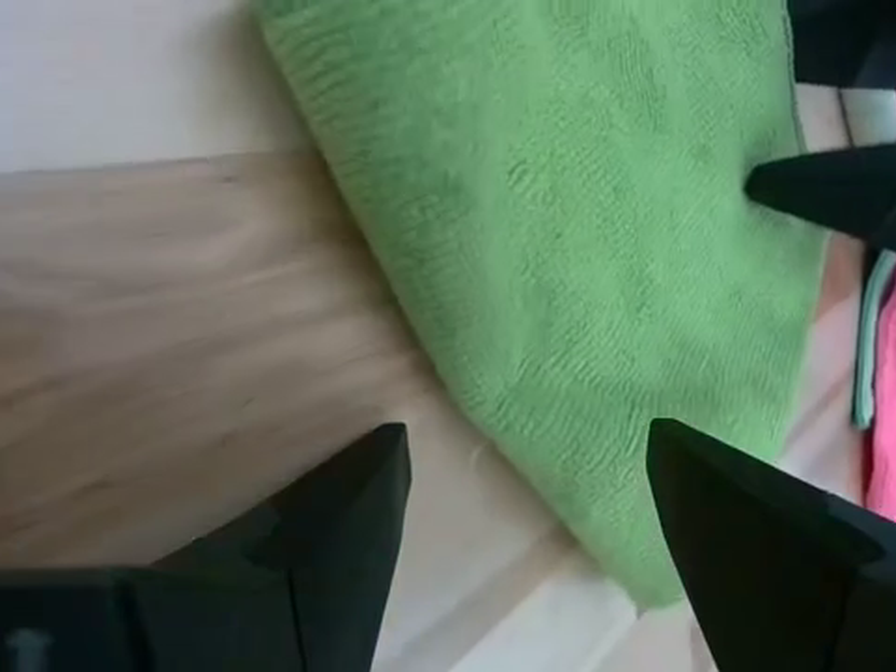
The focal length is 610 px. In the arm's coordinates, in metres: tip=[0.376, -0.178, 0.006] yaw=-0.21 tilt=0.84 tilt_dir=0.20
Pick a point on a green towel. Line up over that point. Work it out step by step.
Green towel: pixel (542, 129)
Going straight down, the gripper lands at: (503, 443)
Error right in the image ≈ 0.011 m
Error up in the image ≈ 0.060 m
Image right, in the arm's axes = (cos(yaw), sin(yaw)) = (cos(-0.21), sin(-0.21)) = (0.978, -0.208)
Image up, in the arm's axes = (-sin(yaw), cos(yaw)) = (0.208, 0.978)
Move = error right · image right + error up · image up = 0.011 · (0.978, -0.208) + 0.060 · (0.208, 0.978) = (0.023, 0.056) m
New position = tip + move = (0.376, -0.178) + (0.023, 0.056) = (0.399, -0.122) m
Length of the move = √(0.023² + 0.056²) = 0.061 m
Lined up to begin with (within 0.02 m)? 0.061 ≥ 0.02, so no
